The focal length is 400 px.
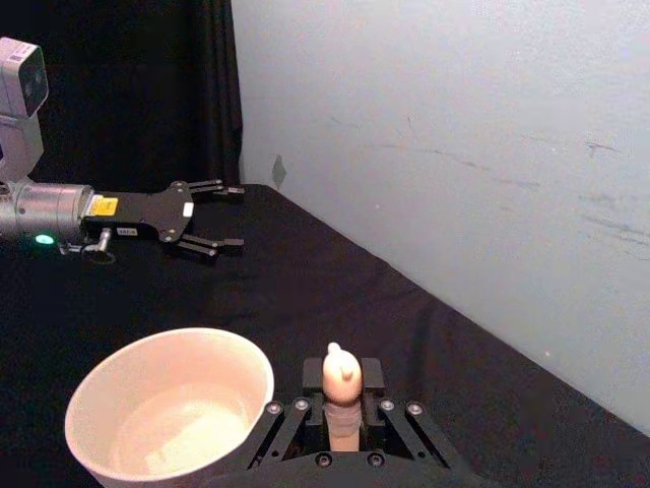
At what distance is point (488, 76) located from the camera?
40.0 centimetres

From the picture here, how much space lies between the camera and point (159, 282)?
20.95 inches

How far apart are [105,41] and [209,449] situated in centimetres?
86.9

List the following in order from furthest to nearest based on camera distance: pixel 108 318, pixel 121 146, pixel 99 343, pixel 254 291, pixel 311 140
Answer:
1. pixel 121 146
2. pixel 311 140
3. pixel 254 291
4. pixel 108 318
5. pixel 99 343

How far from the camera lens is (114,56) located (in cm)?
84.4

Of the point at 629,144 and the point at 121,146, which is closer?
the point at 629,144

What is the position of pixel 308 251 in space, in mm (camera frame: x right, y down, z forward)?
(-22, 11, 624)

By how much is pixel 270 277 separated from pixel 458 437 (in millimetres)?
314

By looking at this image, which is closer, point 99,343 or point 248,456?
point 248,456

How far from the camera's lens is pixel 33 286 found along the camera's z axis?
20.02 inches

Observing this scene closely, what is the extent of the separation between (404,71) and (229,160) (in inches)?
24.84

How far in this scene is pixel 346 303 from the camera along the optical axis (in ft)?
1.63

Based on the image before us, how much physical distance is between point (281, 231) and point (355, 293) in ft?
0.74

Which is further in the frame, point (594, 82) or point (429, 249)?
point (429, 249)

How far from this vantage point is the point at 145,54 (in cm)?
87.4

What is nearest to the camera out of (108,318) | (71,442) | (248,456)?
(248,456)

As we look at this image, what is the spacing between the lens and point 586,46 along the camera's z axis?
32.0 cm

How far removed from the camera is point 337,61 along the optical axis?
2.006 ft

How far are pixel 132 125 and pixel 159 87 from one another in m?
0.11

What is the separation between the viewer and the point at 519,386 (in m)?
0.38

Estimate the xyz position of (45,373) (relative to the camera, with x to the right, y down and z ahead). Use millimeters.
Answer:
(-262, 122, 374)

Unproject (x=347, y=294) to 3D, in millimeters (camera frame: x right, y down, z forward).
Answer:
(33, 64, 516)

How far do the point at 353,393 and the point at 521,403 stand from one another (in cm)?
28.5
